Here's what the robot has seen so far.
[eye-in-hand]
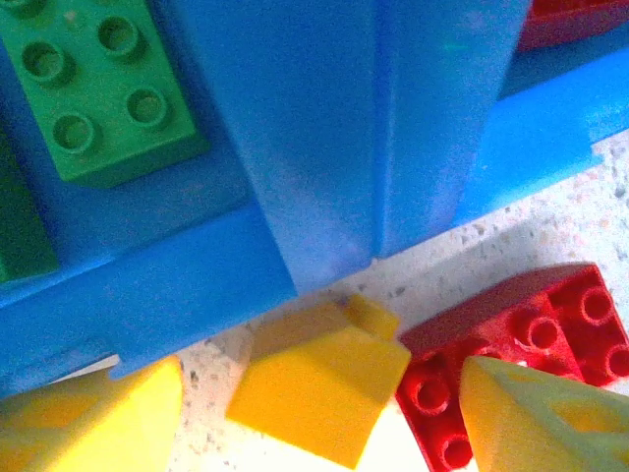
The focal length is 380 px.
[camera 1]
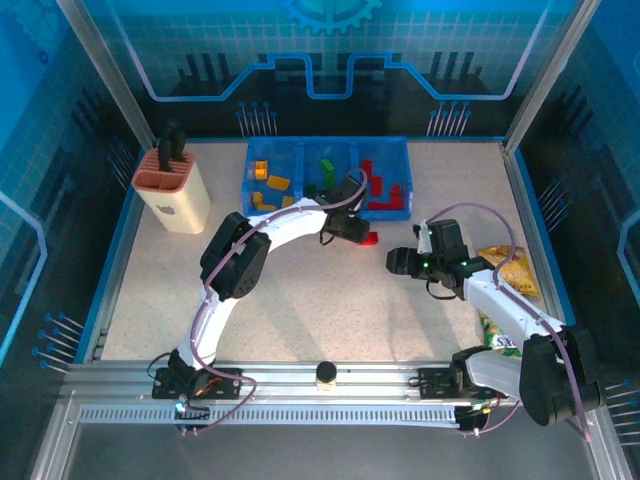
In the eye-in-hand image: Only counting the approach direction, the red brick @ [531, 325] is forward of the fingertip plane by 0.007 m.
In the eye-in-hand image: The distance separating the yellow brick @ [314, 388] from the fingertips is 0.013 m.
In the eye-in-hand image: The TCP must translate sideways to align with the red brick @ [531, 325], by 0.053 m right.
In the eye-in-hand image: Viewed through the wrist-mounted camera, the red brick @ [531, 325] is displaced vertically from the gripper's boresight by 0.010 m up.
